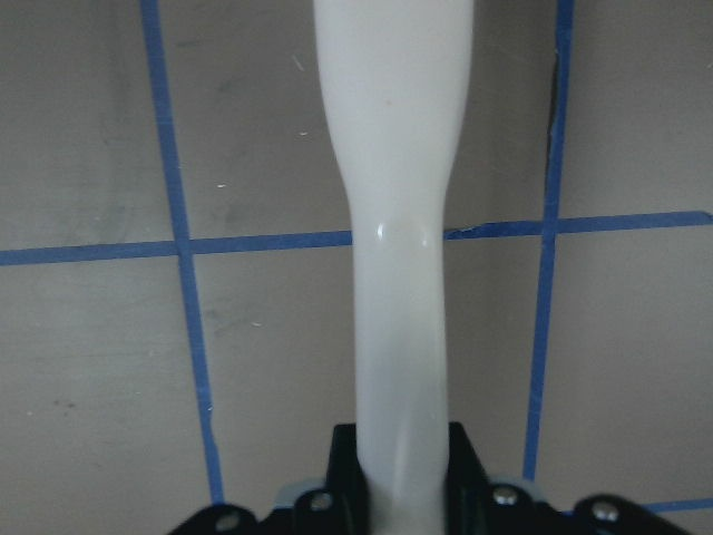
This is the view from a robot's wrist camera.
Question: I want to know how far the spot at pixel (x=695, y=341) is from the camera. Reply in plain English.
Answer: The distance from the camera to the spot at pixel (x=695, y=341) is 36.9 cm.

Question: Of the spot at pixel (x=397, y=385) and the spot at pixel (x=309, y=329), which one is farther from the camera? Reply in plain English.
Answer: Between the spot at pixel (x=309, y=329) and the spot at pixel (x=397, y=385), the one lying at greater depth is the spot at pixel (x=309, y=329).

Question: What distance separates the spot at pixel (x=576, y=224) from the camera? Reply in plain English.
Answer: From the lens, the spot at pixel (x=576, y=224) is about 33.8 cm away.

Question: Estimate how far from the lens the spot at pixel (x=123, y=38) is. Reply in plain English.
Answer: The distance between the lens and the spot at pixel (x=123, y=38) is 29.2 cm.

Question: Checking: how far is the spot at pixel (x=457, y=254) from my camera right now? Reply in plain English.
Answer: The camera sees the spot at pixel (x=457, y=254) at a depth of 34.0 cm.

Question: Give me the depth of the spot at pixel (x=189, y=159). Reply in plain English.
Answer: From the look of it, the spot at pixel (x=189, y=159) is 31.4 cm from the camera.

